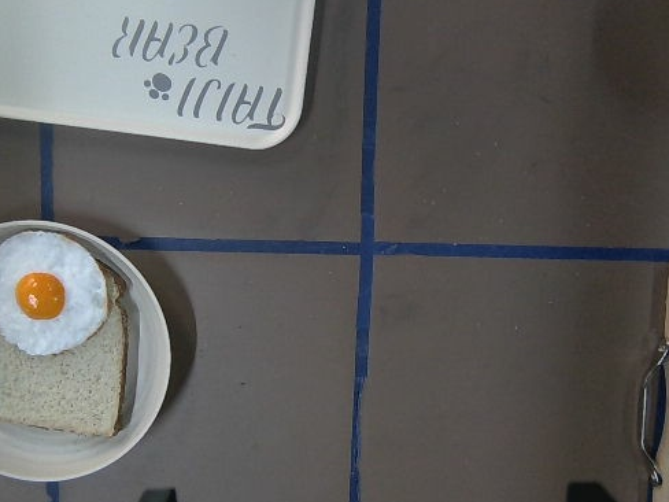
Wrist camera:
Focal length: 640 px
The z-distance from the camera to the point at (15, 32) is 47 centimetres.
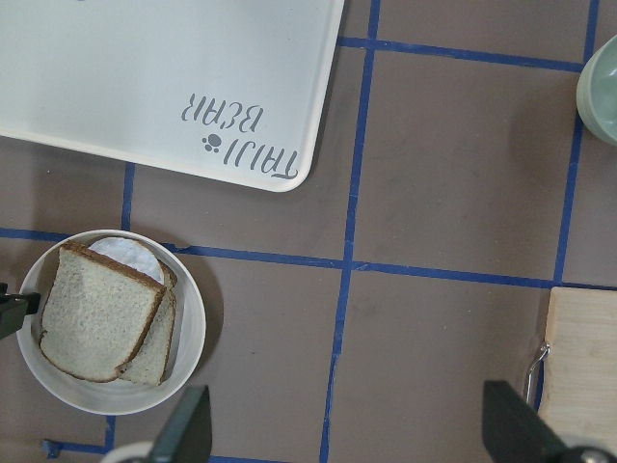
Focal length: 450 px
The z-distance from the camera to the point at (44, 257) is 47 centimetres.
